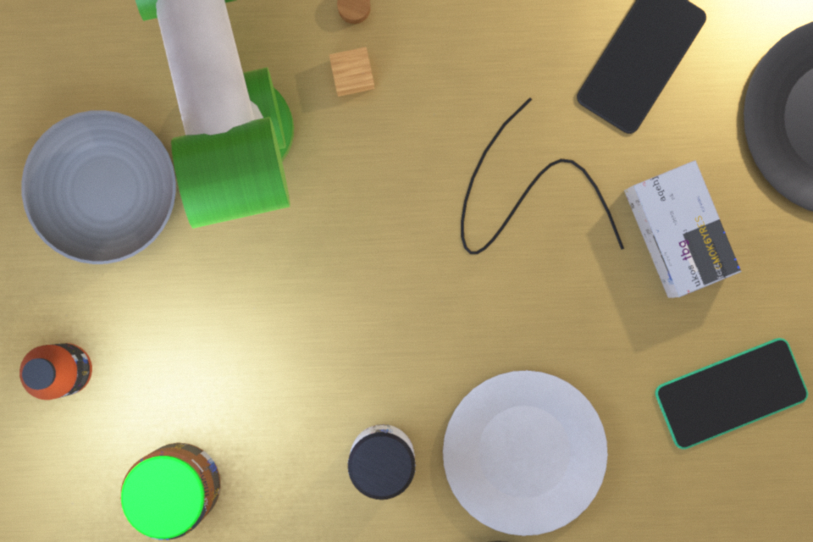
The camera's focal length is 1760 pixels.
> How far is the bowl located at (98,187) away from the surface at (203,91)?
0.34 metres.
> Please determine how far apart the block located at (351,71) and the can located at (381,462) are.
0.40 metres.
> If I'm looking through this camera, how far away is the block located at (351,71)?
1.79 metres.
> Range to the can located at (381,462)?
1.70 metres.
